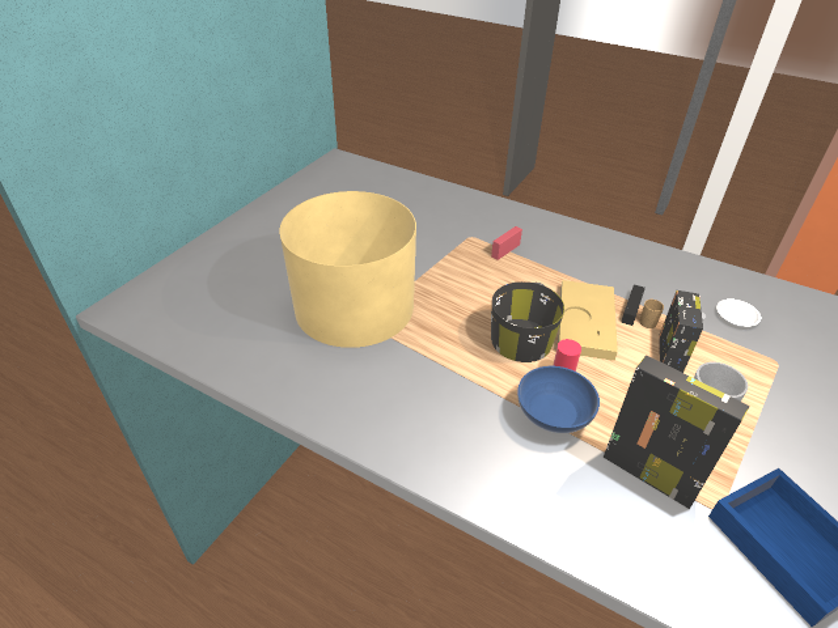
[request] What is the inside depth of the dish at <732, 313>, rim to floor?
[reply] 9 mm
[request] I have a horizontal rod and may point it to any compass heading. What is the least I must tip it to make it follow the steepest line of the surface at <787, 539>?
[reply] 0 deg
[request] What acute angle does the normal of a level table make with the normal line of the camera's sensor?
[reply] 49 deg
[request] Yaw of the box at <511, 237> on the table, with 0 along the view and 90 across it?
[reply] 43 deg
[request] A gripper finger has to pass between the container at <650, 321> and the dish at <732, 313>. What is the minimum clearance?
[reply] 110 mm
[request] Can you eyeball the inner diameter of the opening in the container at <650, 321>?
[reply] 29 mm
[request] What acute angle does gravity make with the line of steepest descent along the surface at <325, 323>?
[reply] 1 deg
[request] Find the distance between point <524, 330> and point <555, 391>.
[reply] 103 mm
